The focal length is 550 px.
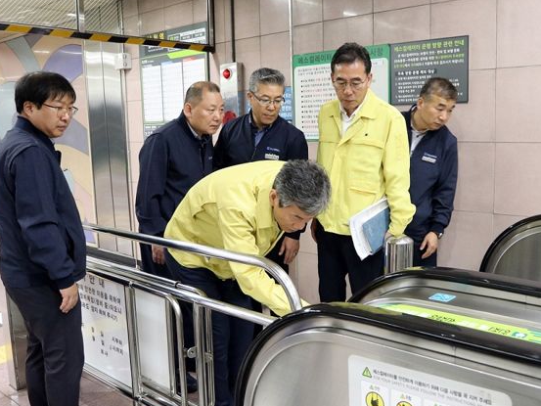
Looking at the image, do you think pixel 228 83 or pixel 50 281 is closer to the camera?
pixel 50 281

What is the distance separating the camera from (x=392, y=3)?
3.81 meters

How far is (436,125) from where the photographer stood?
10.5 feet

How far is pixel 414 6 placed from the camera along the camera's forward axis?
3.70 meters

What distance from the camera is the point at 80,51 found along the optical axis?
20.7ft

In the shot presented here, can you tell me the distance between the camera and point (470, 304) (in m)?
1.73

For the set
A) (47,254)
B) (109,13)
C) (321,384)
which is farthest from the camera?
(109,13)

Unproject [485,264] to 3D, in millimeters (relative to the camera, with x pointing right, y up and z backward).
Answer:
(1176, -337, -2921)

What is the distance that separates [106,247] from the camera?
264 inches

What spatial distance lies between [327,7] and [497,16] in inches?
53.8

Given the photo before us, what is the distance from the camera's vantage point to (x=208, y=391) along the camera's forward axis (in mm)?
2372

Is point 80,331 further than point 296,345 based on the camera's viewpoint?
Yes

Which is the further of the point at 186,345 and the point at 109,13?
the point at 109,13

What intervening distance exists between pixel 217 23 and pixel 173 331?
3315mm

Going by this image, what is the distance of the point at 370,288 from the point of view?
2.03 meters

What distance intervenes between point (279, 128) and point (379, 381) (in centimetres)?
211

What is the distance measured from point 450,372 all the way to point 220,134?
251cm

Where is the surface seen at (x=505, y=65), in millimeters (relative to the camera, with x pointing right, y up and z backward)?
(1459, 857, -3319)

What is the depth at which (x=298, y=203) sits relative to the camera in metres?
1.98

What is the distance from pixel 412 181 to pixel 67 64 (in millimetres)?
4928

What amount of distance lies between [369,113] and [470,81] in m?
1.04

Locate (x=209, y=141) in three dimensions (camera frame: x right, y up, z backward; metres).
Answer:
(-0.36, 0.37, -3.27)

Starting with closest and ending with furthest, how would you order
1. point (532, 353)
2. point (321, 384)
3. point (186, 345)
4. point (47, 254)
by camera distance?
1. point (532, 353)
2. point (321, 384)
3. point (47, 254)
4. point (186, 345)
